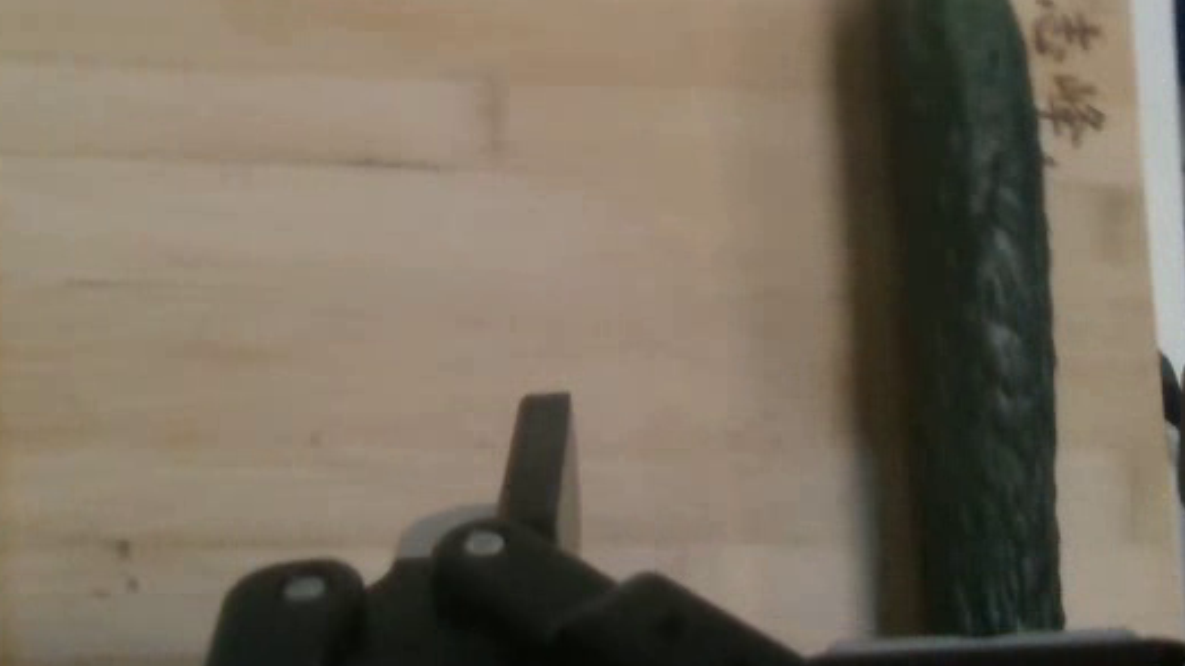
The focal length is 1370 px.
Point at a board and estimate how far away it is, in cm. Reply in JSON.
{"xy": [268, 189], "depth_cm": 35.0}
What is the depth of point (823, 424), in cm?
35.5
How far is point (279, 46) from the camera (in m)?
0.36
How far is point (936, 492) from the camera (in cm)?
33.3
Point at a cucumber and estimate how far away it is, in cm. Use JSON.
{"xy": [964, 137], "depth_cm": 33.8}
